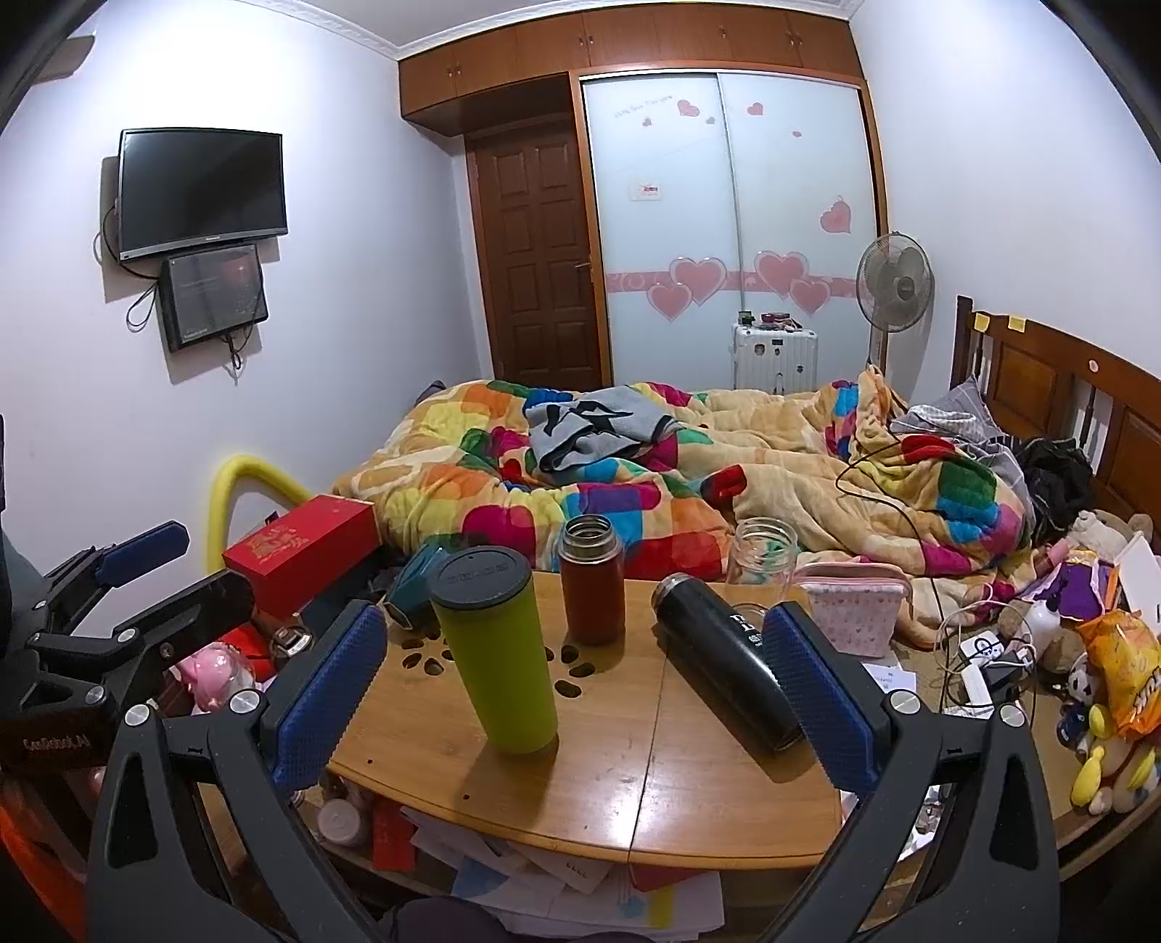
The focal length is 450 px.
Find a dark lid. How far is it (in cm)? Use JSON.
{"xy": [482, 578], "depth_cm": 26.3}
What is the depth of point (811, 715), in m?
0.085
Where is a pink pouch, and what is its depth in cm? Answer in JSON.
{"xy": [848, 607], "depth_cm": 53.2}
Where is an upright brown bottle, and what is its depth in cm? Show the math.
Pixel: (590, 581)
Edges: (562, 582), (623, 579)
Size in pixels = sqrt((623 - 562)^2 + (582 - 579)^2) = 61 px
Actual size: about 5.8 cm
Distance = focal length * actual size / size in pixels = 450 * 5.8 / 61 = 42.8 cm
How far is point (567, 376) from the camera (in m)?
3.087
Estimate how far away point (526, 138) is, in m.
2.342
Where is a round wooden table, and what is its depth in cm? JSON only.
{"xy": [652, 791], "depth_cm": 28.1}
